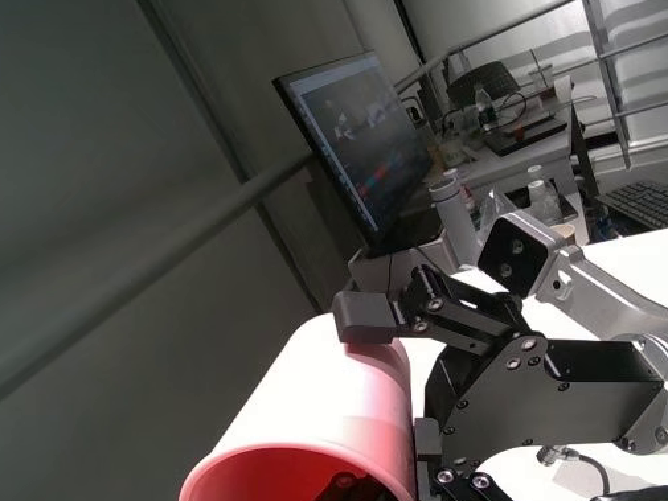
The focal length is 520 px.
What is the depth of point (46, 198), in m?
0.880
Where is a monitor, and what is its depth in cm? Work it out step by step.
Pixel: (345, 106)
Edge pixels: (322, 65), (404, 204)
Span in pixels = sqrt((404 - 322)**2 + (204 - 65)**2) = 161 px
True span ~ 35.7 cm
Depth = focal length * true span / span in pixels = 520 * 35.7 / 161 = 115.3 cm
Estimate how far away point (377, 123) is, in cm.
127.7
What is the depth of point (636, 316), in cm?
27.4
